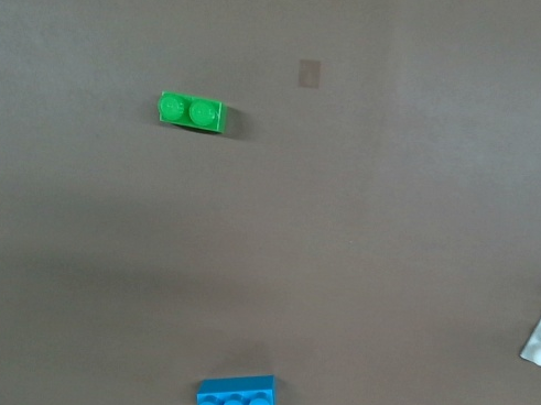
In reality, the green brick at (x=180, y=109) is 3.1 cm wide.
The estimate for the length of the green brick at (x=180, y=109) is 6.9 cm.
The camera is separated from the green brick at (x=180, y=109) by 43.8 cm.
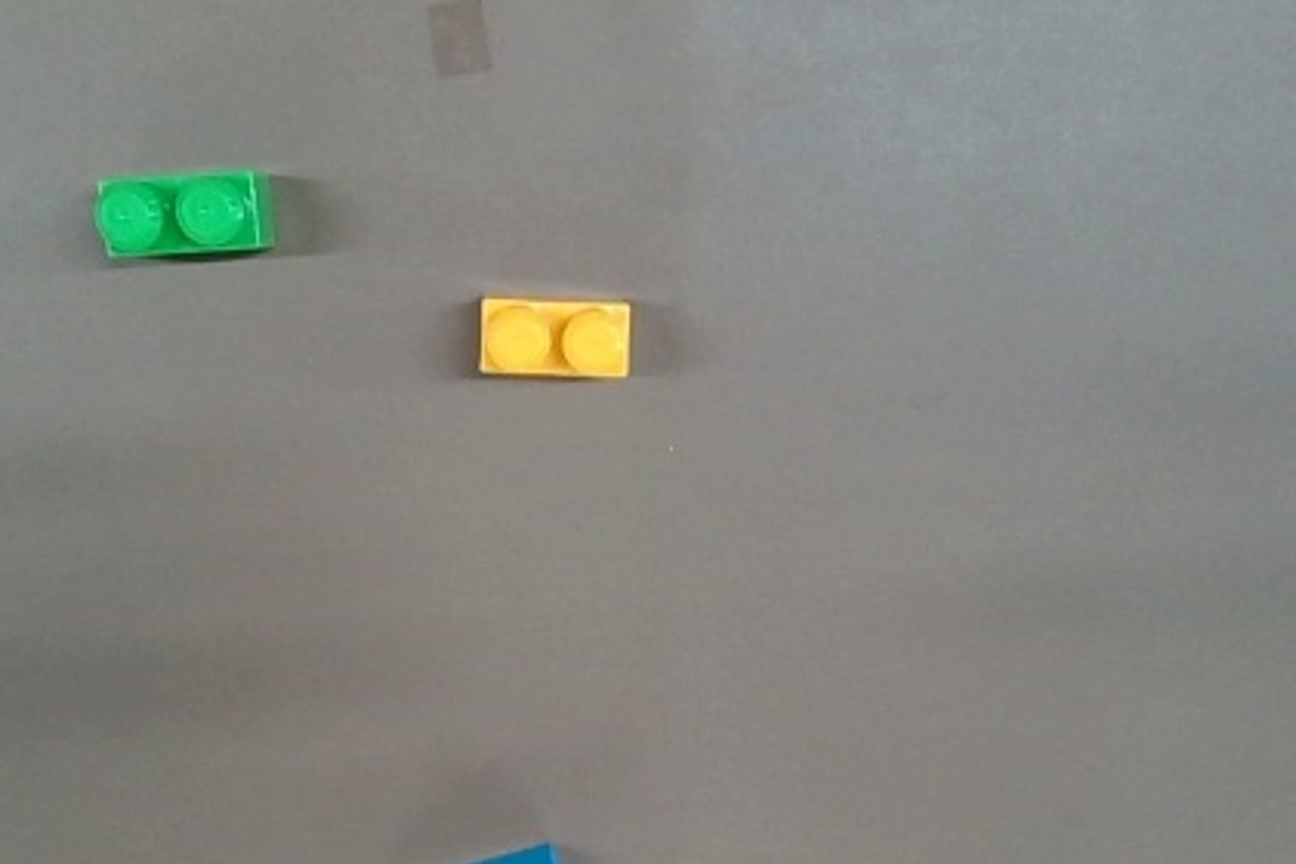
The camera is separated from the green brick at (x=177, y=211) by 47.4 cm.
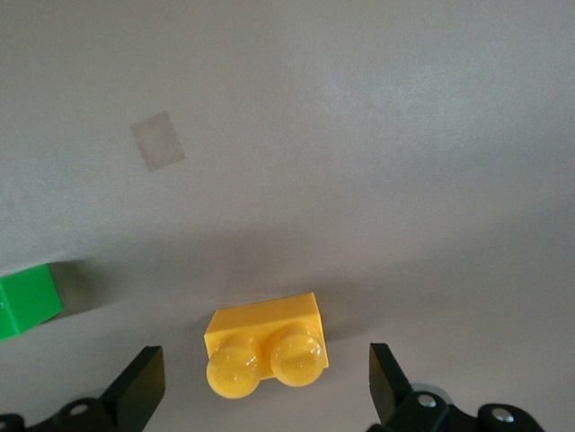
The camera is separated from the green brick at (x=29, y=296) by 18.8 cm.
